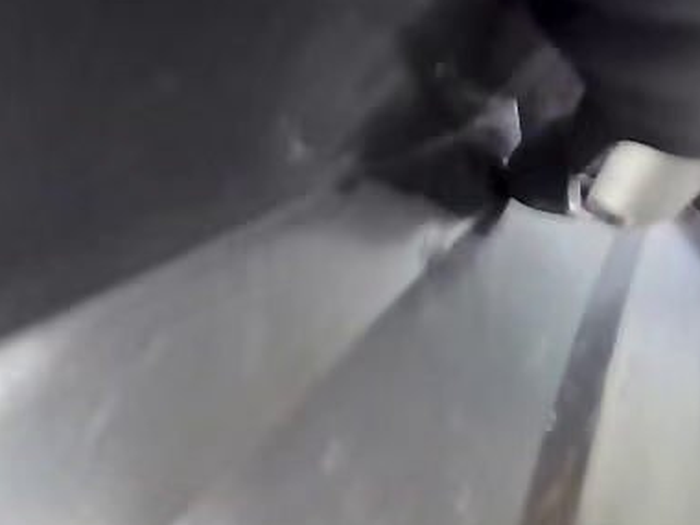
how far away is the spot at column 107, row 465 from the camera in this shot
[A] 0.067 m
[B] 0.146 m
[A] 0.067 m
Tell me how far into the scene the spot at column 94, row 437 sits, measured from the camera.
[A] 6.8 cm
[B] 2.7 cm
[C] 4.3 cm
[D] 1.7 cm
[A] 6.8 cm
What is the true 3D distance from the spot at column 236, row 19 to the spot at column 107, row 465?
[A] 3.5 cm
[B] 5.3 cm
[B] 5.3 cm
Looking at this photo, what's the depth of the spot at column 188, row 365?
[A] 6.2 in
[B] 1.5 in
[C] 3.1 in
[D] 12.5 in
[C] 3.1 in
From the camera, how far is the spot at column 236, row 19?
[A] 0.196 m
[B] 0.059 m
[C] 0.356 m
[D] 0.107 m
[B] 0.059 m
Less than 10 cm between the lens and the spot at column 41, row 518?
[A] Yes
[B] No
[A] Yes
